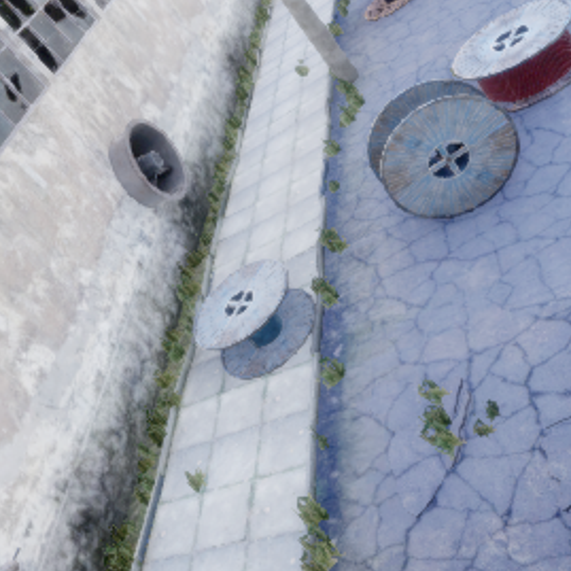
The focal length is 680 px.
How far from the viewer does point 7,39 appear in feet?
45.1

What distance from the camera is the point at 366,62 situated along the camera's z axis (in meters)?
18.7

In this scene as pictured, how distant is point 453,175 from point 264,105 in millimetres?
10880

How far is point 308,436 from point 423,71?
9746 millimetres

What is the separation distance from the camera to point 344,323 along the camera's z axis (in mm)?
11863

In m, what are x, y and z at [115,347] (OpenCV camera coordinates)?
(-3.37, 1.20, 13.02)

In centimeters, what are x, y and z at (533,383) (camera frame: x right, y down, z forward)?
(285, 113, 911)

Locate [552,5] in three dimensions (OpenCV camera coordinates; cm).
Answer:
(458, -504, 1309)

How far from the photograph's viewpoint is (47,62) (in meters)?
42.3

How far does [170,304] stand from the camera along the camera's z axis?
15.2 meters

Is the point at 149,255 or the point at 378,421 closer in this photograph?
the point at 378,421

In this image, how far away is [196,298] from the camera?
15420 mm

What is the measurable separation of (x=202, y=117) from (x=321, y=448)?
12901 millimetres

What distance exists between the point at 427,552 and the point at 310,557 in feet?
4.32

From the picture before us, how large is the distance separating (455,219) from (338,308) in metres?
2.40

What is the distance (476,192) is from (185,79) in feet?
37.9

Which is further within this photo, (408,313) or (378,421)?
(408,313)

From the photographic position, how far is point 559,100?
41.5ft

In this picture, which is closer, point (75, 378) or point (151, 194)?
point (75, 378)

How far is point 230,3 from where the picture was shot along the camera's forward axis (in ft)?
86.8

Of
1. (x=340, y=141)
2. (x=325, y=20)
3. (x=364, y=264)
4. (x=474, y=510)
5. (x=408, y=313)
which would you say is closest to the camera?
(x=474, y=510)

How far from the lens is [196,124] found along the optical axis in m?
19.8

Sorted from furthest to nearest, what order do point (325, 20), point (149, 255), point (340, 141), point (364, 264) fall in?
point (325, 20) → point (340, 141) → point (149, 255) → point (364, 264)
